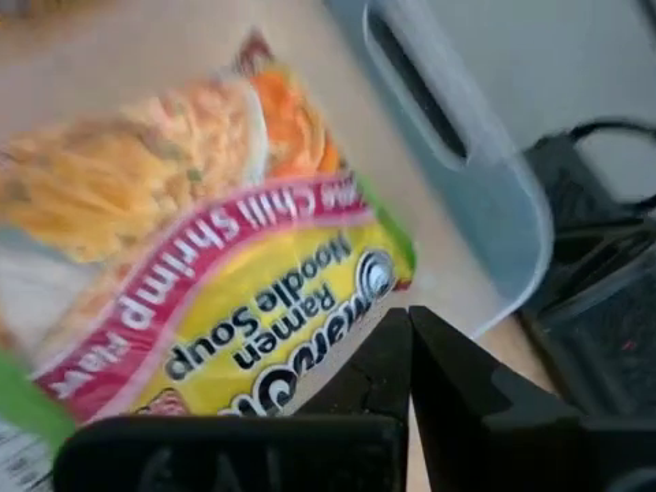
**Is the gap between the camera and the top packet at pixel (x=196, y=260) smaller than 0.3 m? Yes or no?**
yes

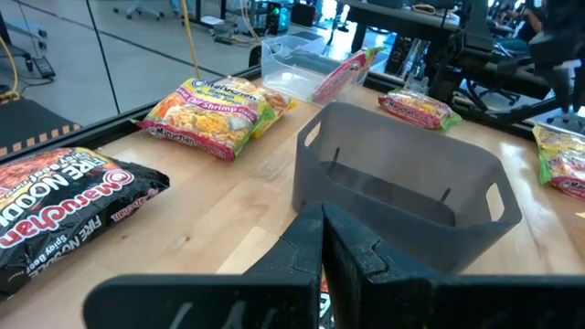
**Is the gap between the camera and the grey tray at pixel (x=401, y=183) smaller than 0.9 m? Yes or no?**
yes

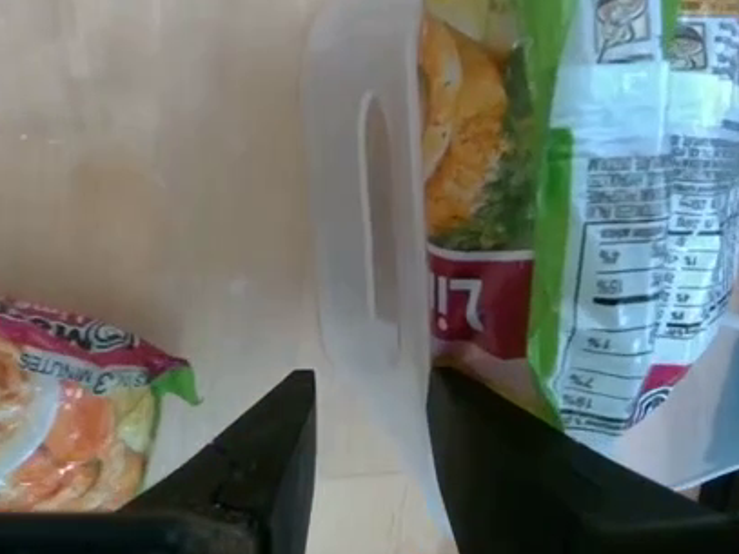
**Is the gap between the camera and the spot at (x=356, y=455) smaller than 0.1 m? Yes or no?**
no

